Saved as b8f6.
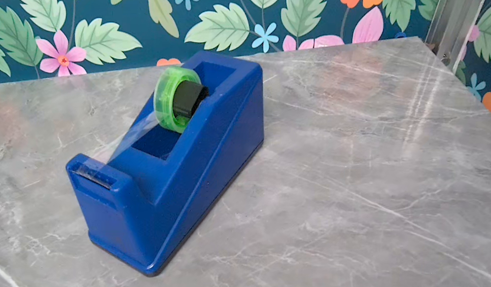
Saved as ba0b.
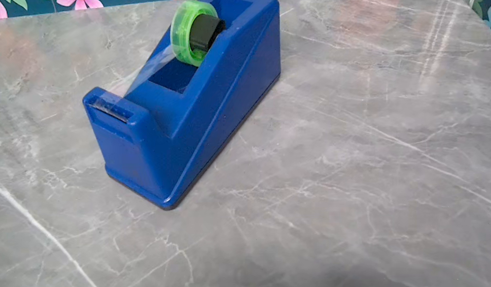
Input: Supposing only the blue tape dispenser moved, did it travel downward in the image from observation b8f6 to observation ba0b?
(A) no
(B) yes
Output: A
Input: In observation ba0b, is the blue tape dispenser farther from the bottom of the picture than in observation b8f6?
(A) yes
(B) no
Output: A
